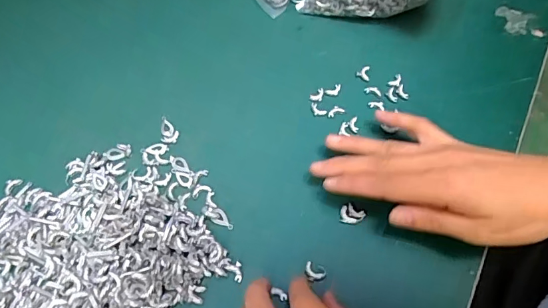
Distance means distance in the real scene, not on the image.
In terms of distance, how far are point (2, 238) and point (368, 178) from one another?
246 millimetres

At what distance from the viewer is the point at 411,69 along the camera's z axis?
14.45 inches

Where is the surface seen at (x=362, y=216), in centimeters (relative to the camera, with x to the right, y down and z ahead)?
(6.2, 4.4, 30.0)

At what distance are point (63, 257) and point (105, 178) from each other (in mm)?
61

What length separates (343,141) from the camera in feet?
1.009

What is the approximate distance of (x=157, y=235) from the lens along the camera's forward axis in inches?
11.26

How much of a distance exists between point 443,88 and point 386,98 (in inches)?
2.10

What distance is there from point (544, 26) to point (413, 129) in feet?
0.630

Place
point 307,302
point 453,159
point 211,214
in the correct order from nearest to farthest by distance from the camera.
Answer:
1. point 307,302
2. point 453,159
3. point 211,214

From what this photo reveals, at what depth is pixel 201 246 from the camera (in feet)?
0.943

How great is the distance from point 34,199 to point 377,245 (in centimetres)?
24.3

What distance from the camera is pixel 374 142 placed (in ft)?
0.986

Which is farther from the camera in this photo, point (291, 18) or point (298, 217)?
point (291, 18)

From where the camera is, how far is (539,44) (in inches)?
15.13

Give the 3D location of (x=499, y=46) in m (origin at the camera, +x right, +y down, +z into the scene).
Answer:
(0.204, -0.097, 0.387)

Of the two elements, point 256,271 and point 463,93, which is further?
point 463,93

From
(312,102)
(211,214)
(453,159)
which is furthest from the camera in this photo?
(312,102)

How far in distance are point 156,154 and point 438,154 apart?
20.0cm

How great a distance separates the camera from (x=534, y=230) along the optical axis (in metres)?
0.251

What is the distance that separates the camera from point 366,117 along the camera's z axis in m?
0.345

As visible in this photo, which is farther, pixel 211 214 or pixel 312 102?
pixel 312 102

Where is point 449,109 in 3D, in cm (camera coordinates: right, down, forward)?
(14.5, -3.7, 35.4)

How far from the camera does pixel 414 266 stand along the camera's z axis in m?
0.295
